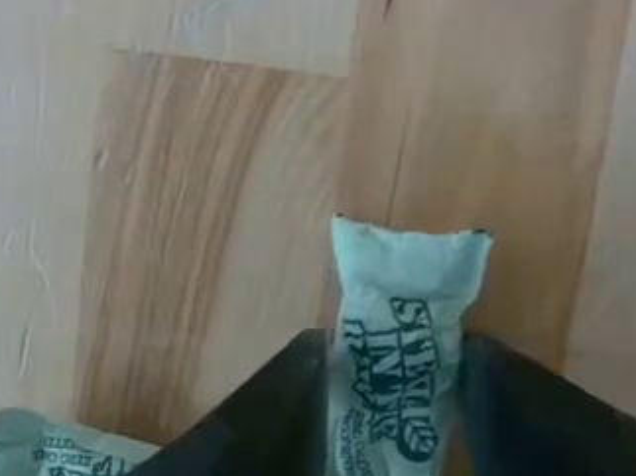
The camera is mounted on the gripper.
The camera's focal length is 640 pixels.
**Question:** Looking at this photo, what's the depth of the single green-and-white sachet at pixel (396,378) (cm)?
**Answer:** 9.7 cm, roughly.

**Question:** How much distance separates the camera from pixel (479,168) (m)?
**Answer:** Around 0.106 m.

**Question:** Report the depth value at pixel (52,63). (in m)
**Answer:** Estimated at 0.113 m.

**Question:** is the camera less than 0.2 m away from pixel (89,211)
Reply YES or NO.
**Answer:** YES.

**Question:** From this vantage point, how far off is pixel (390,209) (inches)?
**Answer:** Somewhere near 4.3 in.

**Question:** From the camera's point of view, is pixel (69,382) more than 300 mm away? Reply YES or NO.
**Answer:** NO.

